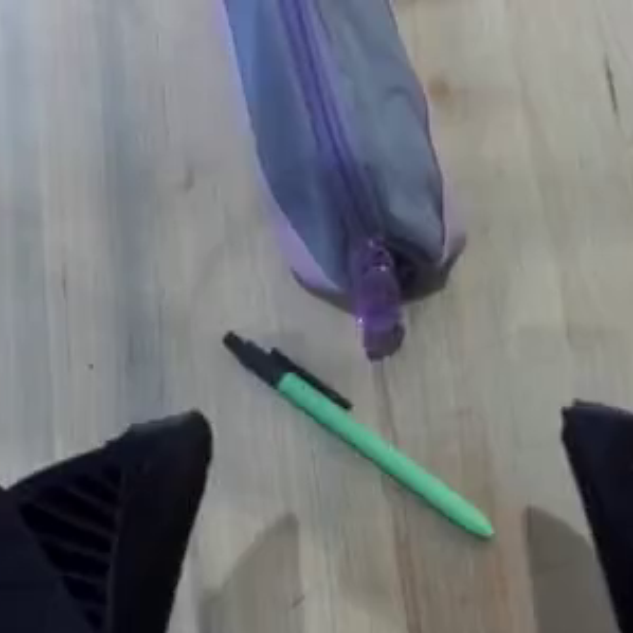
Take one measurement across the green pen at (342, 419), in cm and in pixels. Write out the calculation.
Actual span ~ 14.4 cm
Endpoints: (229, 335), (491, 529)
Span in the image = sqrt((491 - 229)**2 + (529 - 335)**2) = 326 px
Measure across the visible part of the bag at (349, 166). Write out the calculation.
Actual span ~ 7.0 cm
Endpoints: (269, 188), (432, 145)
Span in the image = sqrt((432 - 269)**2 + (188 - 145)**2) = 169 px
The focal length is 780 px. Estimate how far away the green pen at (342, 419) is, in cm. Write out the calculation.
Depth = focal length * actual span / span in the image = 780 * 14.4 / 326 = 34.5 cm
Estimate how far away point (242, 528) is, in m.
0.338
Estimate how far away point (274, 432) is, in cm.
34.6
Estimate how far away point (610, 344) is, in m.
0.353
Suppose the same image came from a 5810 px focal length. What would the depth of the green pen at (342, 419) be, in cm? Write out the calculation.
Depth = focal length * actual span / span in the image = 5810 * 14.4 / 326 = 256.6 cm
